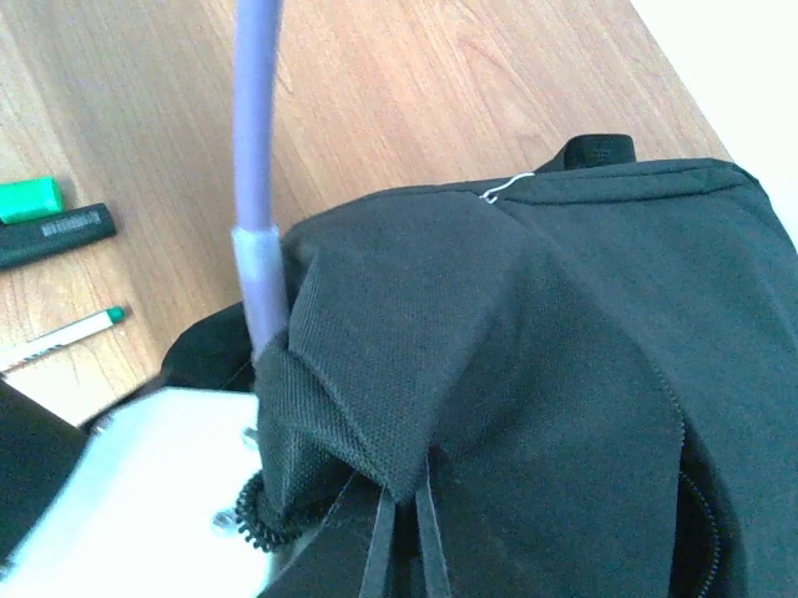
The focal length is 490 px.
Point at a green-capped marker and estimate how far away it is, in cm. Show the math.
Pixel: (26, 199)
Edges: (26, 180), (32, 218)
Size in the image = sqrt((32 - 26)^2 + (218 - 180)^2) = 38 px
Actual size ≈ 2.5 cm
Depth = focal length * actual size / size in the image = 490 * 2.5 / 38 = 32.2 cm
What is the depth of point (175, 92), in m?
0.362
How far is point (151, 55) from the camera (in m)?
0.366
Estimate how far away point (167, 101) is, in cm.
35.9
